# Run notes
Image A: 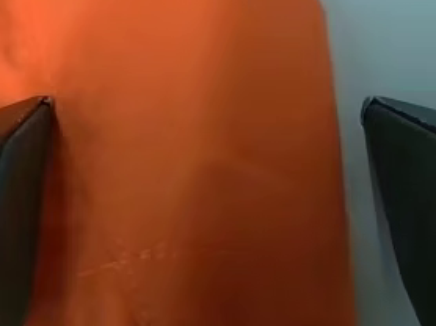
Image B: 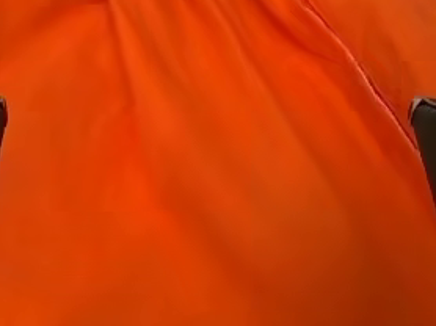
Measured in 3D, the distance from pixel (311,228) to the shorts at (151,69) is 8 centimeters.
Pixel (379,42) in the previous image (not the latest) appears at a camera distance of 10 centimeters.
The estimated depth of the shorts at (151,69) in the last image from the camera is 22 centimeters.
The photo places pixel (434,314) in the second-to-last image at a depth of 9 centimeters.
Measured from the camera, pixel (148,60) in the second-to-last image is 9 centimeters away.
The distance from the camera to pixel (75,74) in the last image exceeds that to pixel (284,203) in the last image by 4 centimeters.
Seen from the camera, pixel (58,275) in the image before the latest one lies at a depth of 9 centimeters.
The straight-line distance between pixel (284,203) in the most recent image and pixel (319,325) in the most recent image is 4 centimeters.
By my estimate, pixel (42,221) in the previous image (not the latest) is 9 centimeters from the camera.
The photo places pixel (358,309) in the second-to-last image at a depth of 10 centimeters.
